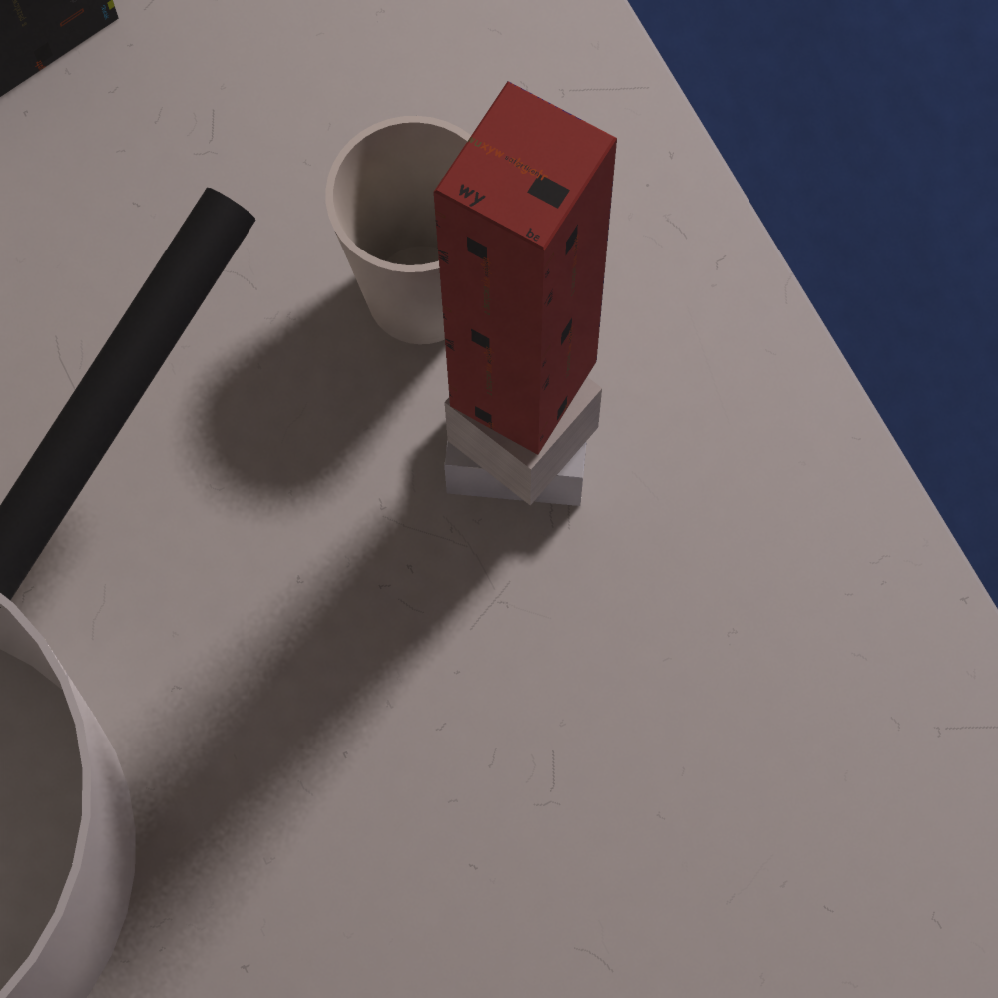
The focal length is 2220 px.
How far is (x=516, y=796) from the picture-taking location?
2.930ft

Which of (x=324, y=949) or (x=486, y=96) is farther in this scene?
(x=486, y=96)

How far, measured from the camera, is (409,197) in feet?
3.056

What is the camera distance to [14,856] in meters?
0.883

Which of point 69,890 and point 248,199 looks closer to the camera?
point 69,890

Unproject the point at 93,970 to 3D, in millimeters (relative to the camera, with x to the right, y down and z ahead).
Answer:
(-157, 182, 855)

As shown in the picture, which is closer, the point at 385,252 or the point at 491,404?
the point at 491,404

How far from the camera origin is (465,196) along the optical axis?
0.686m

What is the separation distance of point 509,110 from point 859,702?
12.85 inches

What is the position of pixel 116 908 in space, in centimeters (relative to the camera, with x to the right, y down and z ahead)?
(-14.8, 15.8, 85.5)

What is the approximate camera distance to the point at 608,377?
951mm

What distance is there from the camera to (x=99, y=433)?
0.813m

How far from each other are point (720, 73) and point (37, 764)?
80.0 cm

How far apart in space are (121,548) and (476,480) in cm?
15.2

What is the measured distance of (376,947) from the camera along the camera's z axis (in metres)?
0.874

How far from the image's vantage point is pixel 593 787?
89.4 centimetres

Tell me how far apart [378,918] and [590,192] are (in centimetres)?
32.8
